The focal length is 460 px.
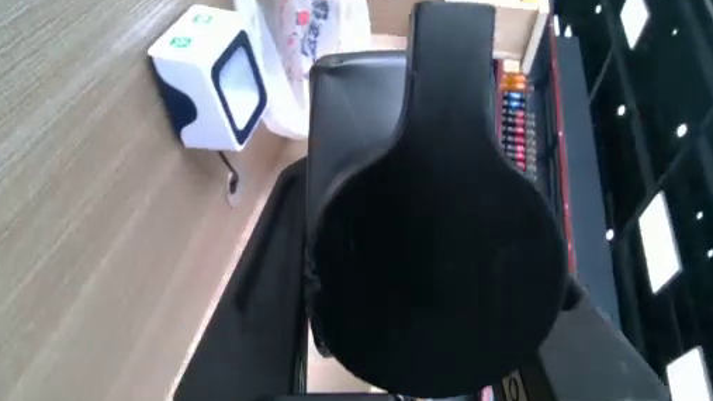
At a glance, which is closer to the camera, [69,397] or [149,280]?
[69,397]

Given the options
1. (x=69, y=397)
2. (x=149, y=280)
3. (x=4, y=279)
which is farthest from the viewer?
(x=149, y=280)

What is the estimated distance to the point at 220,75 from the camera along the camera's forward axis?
0.413 meters

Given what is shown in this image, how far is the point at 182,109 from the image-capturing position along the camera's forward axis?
1.412ft

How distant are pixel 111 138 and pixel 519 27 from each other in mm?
870

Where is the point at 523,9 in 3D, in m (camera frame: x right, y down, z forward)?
(0.342, -0.391, 0.941)

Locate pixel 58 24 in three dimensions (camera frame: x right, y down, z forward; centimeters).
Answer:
(-20.0, -11.8, 29.9)

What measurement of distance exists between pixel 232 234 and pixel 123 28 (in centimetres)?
33.9

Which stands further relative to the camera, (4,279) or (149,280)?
(149,280)

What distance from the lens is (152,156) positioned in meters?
0.427

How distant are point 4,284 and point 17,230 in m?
0.037

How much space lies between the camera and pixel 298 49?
65.8 cm

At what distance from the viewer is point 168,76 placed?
406 mm

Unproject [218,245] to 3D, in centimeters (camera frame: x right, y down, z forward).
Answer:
(-18.2, 5.9, 60.3)

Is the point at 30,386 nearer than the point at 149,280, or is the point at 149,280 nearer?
the point at 30,386

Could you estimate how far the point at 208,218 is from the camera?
22.15 inches

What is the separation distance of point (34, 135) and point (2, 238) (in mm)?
69

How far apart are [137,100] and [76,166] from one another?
0.085 metres

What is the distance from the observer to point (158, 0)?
394mm

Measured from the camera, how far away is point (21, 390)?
0.319 metres

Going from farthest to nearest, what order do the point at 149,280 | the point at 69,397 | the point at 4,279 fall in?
the point at 149,280
the point at 69,397
the point at 4,279

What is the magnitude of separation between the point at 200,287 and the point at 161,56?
0.976 ft

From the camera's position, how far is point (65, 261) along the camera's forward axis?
34.0cm
